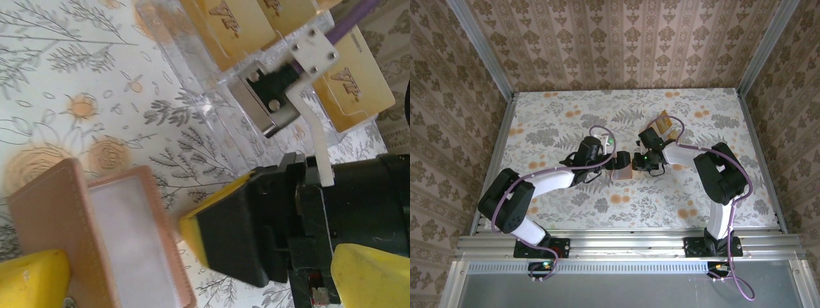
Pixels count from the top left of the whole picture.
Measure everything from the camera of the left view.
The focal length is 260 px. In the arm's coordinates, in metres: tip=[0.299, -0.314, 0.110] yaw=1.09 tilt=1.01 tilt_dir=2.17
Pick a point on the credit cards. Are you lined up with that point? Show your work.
Credit cards: at (238, 21)
Going straight down, the gripper lands at: (117, 265)
Gap right in the image: about 0.066 m
Gap up in the image: about 0.195 m
Image right, in the arm's axes = (cos(yaw), sin(yaw)) = (cos(1.09), sin(1.09)) = (0.462, 0.887)
Image up, in the arm's axes = (-sin(yaw), cos(yaw)) = (-0.887, 0.462)
Move = gap right * image right + gap up * image up = 0.066 * (0.462, 0.887) + 0.195 * (-0.887, 0.462) = (-0.142, 0.149) m
Goal = tip + move = (0.299, -0.314) + (-0.142, 0.149) = (0.157, -0.165) m
Distance to move = sqrt((-0.142)^2 + 0.149^2) = 0.206 m
Lined up (within 0.02 m)? 0.206 >= 0.02, so no
